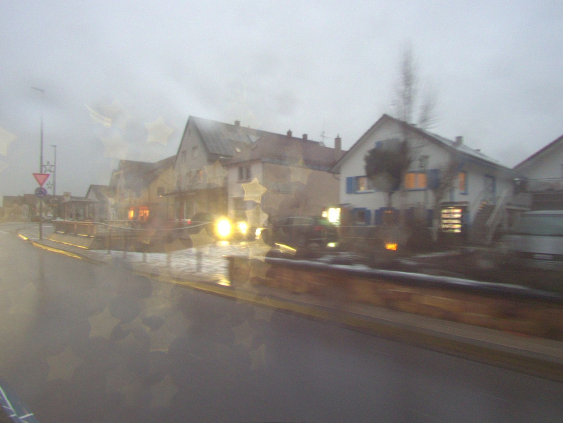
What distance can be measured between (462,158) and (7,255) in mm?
21914

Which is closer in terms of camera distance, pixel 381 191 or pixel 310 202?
pixel 381 191

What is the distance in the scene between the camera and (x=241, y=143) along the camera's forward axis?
42341 millimetres

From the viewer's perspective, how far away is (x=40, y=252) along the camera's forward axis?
14.6m

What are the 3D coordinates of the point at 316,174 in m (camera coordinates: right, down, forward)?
(3.48, -3.58, 34.87)

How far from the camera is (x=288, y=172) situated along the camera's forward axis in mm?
32518

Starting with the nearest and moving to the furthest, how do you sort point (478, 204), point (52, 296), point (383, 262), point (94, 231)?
point (383, 262), point (94, 231), point (52, 296), point (478, 204)

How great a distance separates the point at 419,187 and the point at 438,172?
1.61m

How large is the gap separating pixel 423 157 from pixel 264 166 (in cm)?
1388

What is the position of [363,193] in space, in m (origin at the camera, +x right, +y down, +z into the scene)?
(5.69, -1.22, 24.45)

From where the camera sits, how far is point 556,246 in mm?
4771

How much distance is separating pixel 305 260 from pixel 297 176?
26.9m

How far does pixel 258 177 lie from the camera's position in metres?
31.2

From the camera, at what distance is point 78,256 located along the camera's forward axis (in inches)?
487

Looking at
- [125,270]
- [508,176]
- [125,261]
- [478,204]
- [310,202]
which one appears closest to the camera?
[125,270]

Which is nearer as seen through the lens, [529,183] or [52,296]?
[52,296]

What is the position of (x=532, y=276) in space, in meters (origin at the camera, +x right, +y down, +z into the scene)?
(3.05, 0.77, 4.32)

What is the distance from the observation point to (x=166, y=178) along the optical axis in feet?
188

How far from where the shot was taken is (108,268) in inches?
389

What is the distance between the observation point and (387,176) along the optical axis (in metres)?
20.5

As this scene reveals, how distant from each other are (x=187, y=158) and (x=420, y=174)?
1166 inches

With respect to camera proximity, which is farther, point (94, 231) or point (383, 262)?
point (94, 231)

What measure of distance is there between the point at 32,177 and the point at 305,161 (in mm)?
22447
